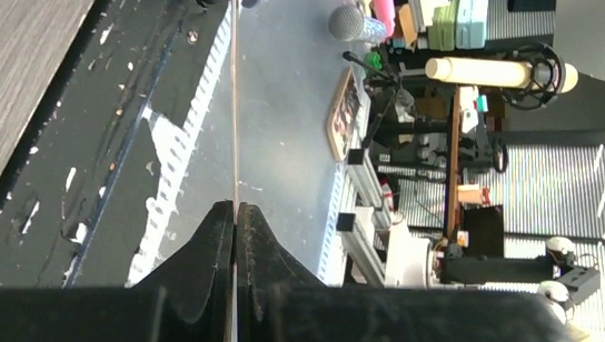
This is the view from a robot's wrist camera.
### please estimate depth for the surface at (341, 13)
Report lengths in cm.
68.1

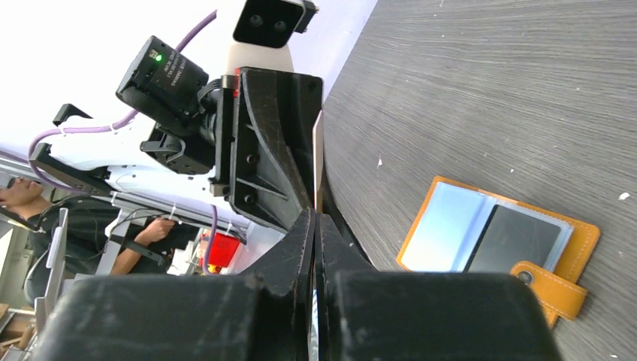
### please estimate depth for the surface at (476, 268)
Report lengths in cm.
26.3

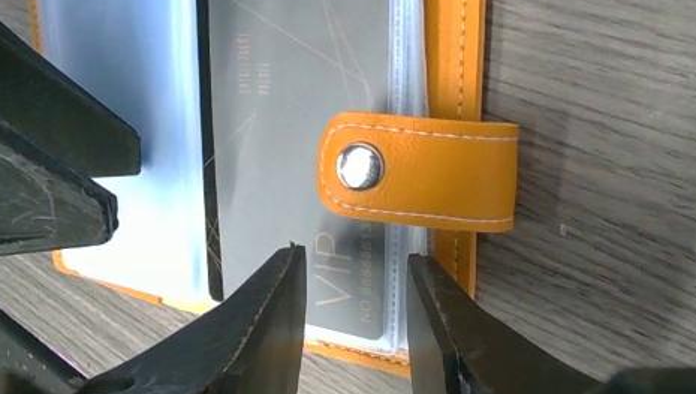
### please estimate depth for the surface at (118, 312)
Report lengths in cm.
22.5

